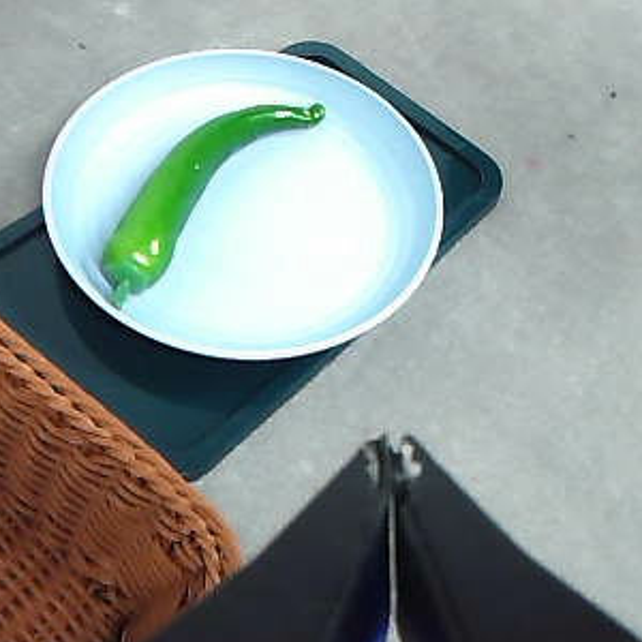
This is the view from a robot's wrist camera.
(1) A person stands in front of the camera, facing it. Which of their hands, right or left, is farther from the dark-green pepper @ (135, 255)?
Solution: left
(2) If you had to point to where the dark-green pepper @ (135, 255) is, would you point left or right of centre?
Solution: left
